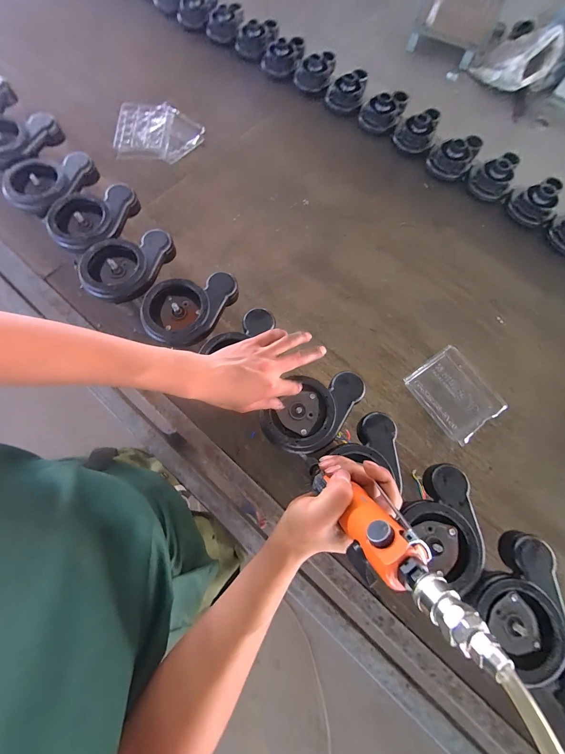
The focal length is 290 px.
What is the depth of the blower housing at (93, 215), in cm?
54.6
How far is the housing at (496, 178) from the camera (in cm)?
79.8
